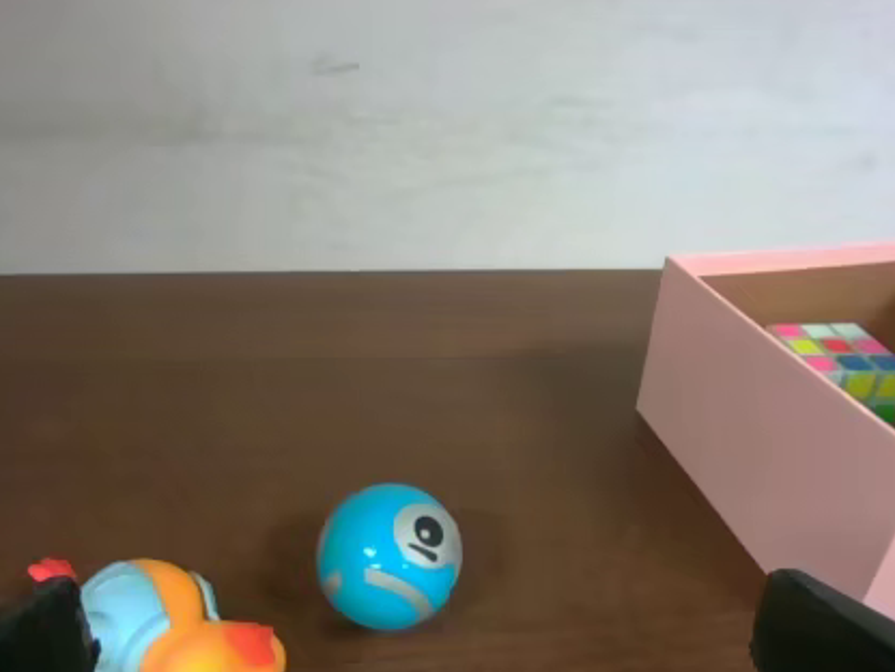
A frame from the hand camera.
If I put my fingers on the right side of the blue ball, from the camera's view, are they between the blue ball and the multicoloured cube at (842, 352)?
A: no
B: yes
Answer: B
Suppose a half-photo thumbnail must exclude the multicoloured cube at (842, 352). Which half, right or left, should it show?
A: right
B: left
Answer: B
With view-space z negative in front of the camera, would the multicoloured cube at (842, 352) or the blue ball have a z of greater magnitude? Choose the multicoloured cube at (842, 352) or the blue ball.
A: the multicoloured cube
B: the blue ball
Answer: A
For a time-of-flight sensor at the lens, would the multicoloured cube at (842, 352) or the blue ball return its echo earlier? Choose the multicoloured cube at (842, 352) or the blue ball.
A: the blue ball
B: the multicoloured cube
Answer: A
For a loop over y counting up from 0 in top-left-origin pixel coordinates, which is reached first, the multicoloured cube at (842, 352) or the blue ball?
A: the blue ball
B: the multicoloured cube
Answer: B
